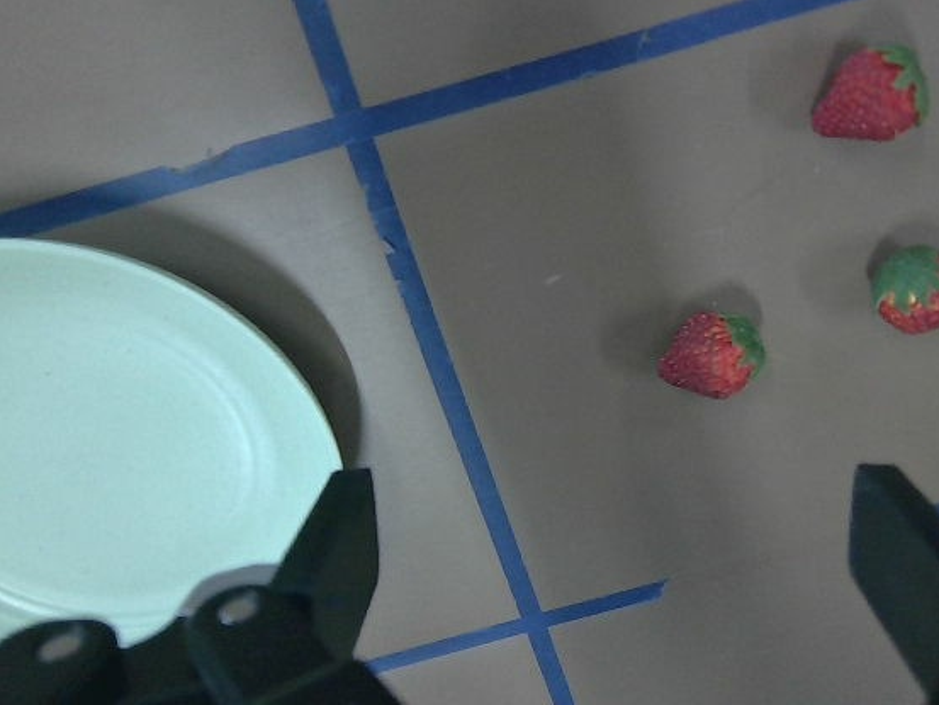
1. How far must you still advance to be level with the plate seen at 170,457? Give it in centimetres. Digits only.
12.8
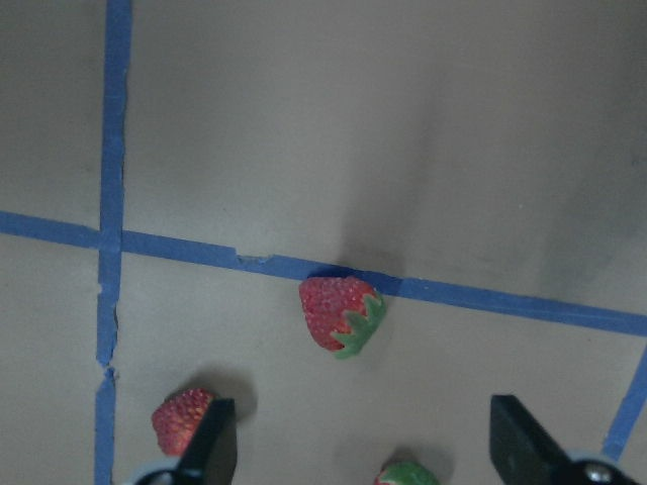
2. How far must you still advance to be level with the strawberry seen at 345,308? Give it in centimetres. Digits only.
2.0
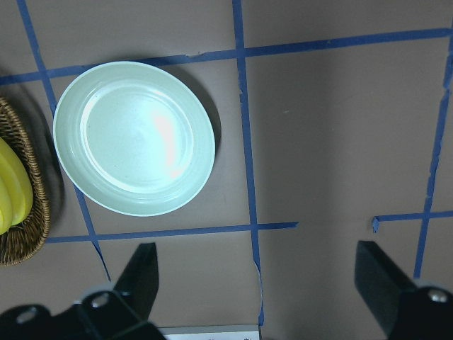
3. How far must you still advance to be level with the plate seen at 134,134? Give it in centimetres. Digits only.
26.3
